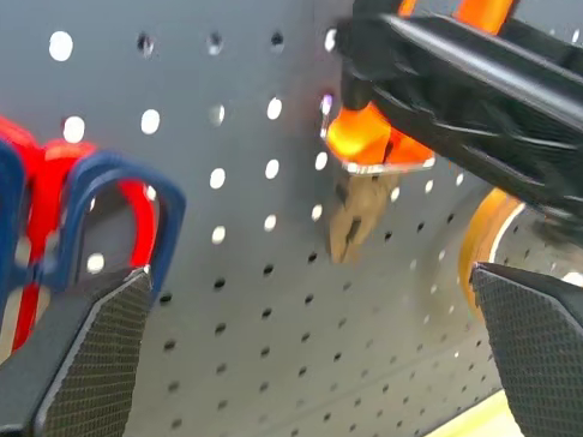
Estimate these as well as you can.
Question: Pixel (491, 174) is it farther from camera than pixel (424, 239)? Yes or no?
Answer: No.

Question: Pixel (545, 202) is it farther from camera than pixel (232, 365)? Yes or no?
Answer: No.

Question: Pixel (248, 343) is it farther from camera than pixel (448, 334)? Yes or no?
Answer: No.

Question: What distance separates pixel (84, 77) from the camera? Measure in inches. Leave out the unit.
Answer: 5.3

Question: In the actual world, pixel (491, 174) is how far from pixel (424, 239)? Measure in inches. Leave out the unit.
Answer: 6.0

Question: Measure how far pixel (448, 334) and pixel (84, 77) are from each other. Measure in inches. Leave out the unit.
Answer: 10.9

